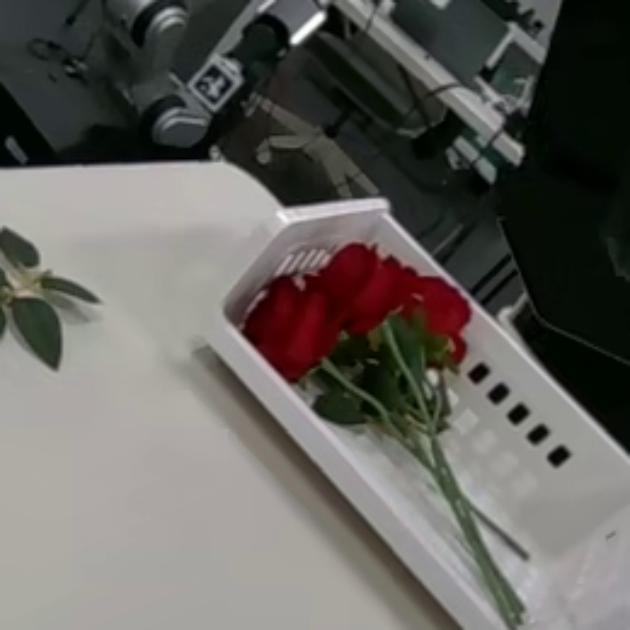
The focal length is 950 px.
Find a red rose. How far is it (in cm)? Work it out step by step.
Pixel: (294, 328)
Edge pixels: (261, 293), (326, 358)
Size in pixels = √((326 − 261)² + (358 − 293)²) = 92 px
Real size ≈ 7.3 cm
Distance = focal length × real size ÷ size in pixels = 950 × 7.3 ÷ 92 = 75.4 cm
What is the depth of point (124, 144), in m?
2.44
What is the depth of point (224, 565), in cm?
56.6
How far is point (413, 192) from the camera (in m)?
4.12
